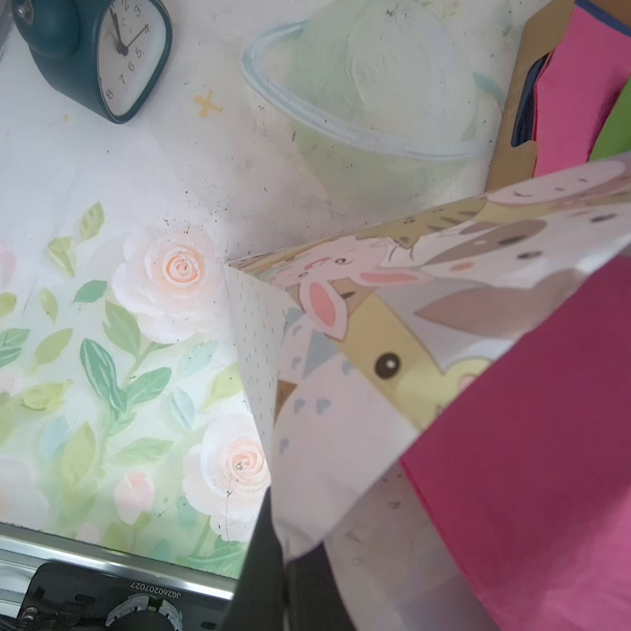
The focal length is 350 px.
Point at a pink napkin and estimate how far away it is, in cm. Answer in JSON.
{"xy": [596, 58], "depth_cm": 33.1}
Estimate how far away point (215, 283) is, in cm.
31.0
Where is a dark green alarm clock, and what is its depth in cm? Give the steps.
Position in the image: (98, 42)
Endpoints: (34, 61), (165, 61)
Apparent span = 165 - 34 = 131 px
True span ≈ 8.8 cm
Distance = focal length * true span / apparent span = 350 * 8.8 / 131 = 23.5 cm
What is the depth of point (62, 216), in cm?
28.1
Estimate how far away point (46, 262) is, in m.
0.281
